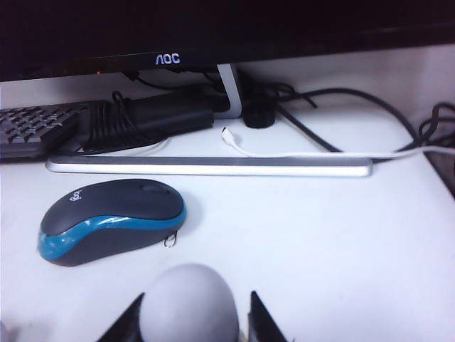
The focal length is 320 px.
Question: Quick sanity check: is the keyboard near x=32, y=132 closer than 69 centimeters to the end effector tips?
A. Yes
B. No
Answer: A.

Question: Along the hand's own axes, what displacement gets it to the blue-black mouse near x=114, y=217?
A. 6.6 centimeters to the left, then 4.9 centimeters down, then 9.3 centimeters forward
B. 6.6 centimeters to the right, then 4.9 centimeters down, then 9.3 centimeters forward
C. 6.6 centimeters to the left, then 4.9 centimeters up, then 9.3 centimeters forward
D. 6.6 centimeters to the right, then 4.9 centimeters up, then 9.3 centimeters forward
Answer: A.

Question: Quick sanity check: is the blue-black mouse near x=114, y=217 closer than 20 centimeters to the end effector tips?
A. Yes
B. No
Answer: A.

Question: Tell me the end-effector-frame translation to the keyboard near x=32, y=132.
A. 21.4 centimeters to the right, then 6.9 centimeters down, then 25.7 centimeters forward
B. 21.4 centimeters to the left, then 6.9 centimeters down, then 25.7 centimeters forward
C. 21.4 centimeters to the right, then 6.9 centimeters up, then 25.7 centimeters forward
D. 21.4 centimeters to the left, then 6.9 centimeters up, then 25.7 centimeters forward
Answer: B.

